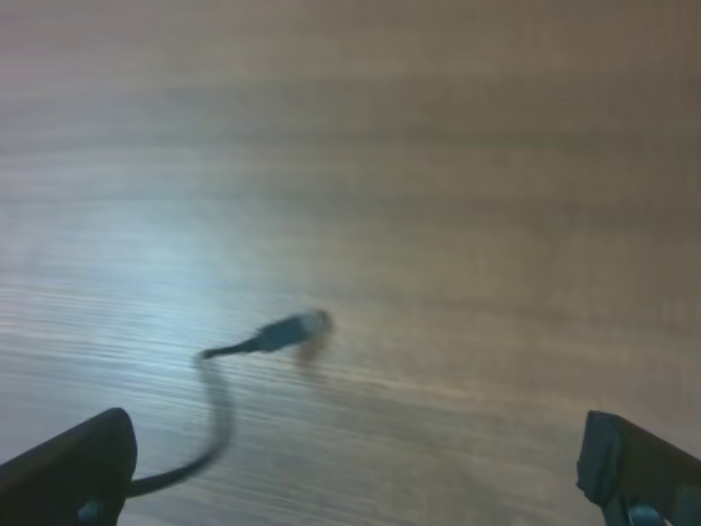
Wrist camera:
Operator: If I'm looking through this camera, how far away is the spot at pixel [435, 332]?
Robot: 251 millimetres.
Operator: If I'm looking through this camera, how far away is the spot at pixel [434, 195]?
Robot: 276 millimetres.
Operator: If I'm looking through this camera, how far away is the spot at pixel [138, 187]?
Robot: 333 millimetres.
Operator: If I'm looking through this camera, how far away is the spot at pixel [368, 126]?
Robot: 302 millimetres.
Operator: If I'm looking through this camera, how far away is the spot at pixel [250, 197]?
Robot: 307 millimetres.
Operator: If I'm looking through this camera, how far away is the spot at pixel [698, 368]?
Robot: 215 millimetres.
